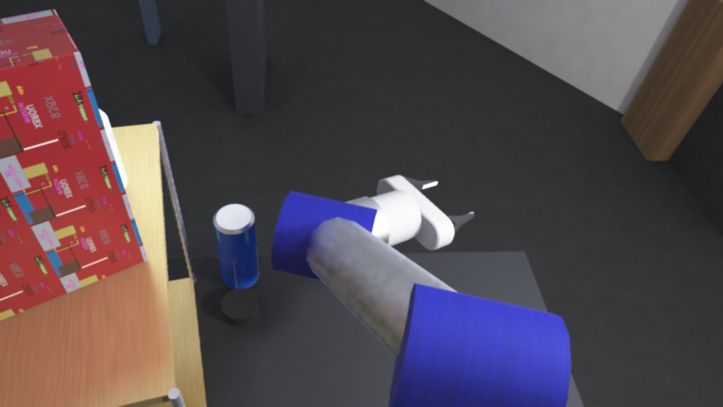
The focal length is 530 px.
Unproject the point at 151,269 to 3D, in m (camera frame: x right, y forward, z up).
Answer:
(-0.174, 0.436, -0.054)

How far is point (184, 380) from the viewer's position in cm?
66.1

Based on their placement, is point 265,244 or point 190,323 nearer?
point 190,323

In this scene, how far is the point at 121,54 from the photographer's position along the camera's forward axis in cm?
245.5

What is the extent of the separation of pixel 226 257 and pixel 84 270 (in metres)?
0.309

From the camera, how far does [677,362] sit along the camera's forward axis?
1622 mm

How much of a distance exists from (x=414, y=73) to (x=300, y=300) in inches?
79.11

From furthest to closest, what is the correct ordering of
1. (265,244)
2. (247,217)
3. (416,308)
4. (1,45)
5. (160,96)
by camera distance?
(160,96)
(265,244)
(247,217)
(416,308)
(1,45)

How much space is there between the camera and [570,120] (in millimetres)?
2440

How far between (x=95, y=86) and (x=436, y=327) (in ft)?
7.657

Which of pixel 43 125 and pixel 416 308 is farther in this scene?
pixel 416 308

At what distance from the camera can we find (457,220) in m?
0.713

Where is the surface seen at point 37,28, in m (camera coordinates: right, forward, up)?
(-0.191, 0.311, 0.103)

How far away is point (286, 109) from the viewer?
2.293 m

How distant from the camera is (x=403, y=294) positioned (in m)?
0.437

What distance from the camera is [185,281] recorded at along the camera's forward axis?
2.495 feet

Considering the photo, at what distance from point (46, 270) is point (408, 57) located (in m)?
2.471

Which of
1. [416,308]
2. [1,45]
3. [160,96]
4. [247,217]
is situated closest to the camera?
[1,45]

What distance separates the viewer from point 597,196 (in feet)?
6.899

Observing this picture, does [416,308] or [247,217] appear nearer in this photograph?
[416,308]

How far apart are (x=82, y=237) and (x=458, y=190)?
1.763 m

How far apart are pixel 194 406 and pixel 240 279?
17.9 cm

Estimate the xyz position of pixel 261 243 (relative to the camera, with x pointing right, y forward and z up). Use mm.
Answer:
(-337, 1780, -135)
